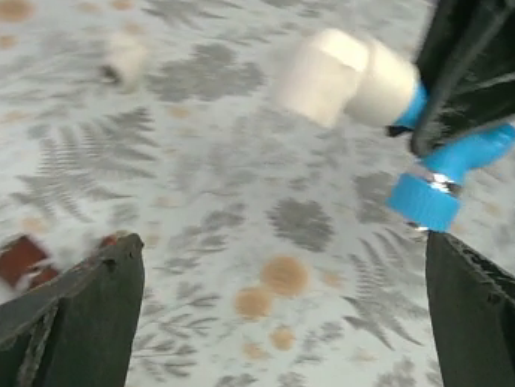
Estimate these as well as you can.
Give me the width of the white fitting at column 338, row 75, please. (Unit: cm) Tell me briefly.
Around 5.9 centimetres across.
